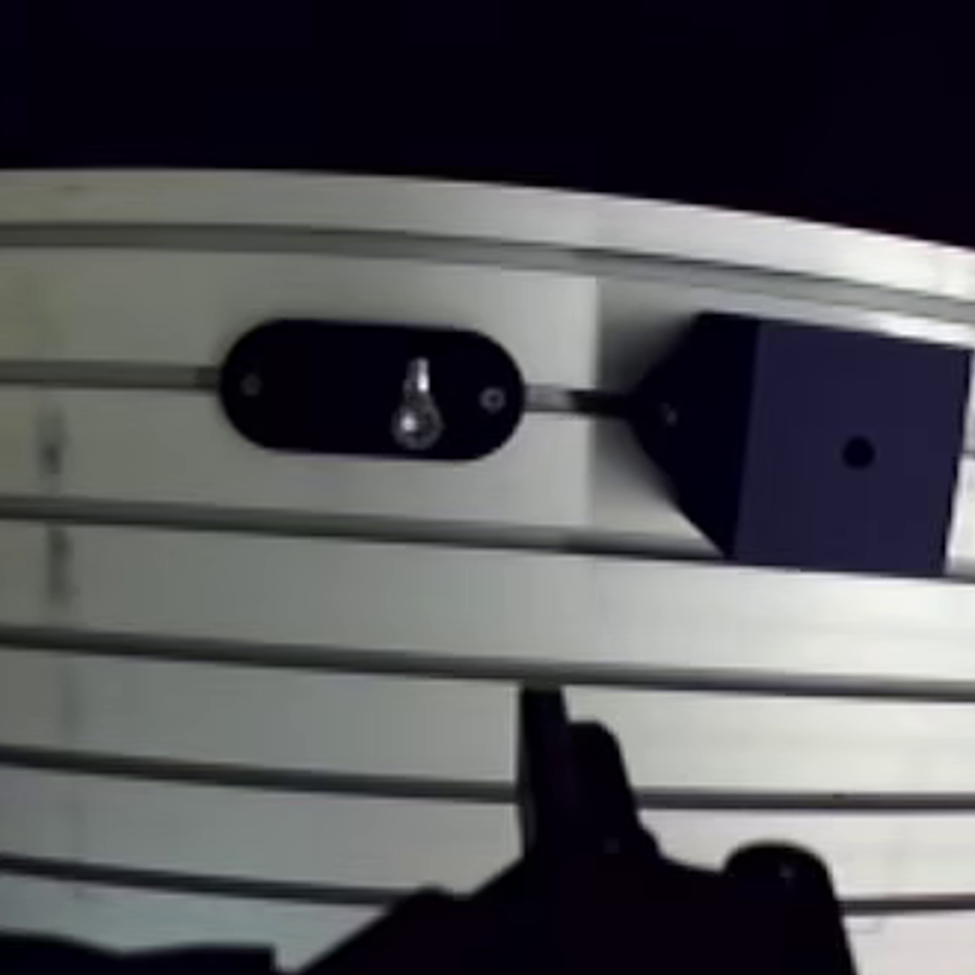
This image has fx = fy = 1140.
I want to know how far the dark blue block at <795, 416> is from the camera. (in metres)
around 0.329 metres

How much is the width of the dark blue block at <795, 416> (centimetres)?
around 7.4 centimetres

